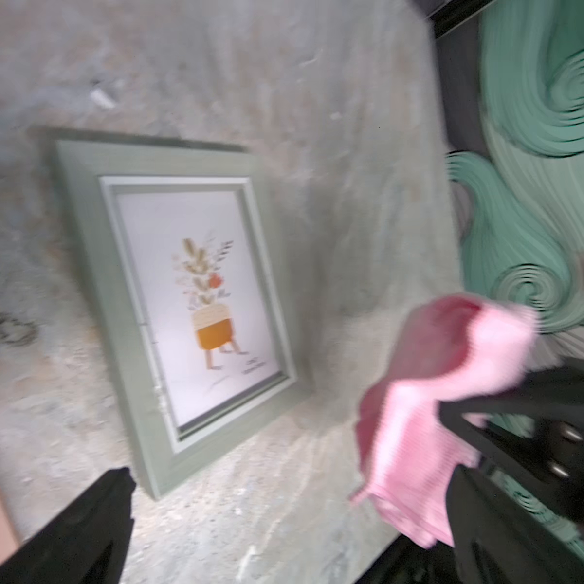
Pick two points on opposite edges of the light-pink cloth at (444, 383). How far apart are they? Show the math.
True span ≈ 14.9 cm
Opposite edges: (386, 521), (480, 298)
Span in the image = √((480 − 386)² + (521 − 298)²) = 242 px
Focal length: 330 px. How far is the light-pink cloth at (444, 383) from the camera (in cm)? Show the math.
Distance = focal length × true span / span in the image = 330 × 14.9 / 242 = 20.3 cm
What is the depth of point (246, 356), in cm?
25.0
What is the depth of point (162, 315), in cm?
21.4
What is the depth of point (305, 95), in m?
0.333
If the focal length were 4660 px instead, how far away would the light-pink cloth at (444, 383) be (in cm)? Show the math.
Distance = focal length × true span / span in the image = 4660 × 14.9 / 242 = 286.9 cm
